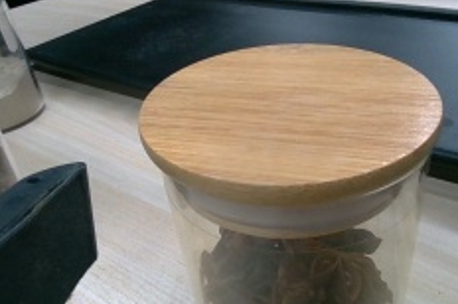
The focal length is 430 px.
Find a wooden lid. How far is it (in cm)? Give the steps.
Position in the image: (287, 123)
Edges: (141, 125), (439, 125)
Apparent size = 439 − 141 = 298 px
Real size ≈ 6.1 cm
Distance from the camera = focal length × real size / apparent size = 430 × 6.1 / 298 = 8.8 cm
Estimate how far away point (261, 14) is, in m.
0.39
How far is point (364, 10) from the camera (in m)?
0.37
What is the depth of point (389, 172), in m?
0.08
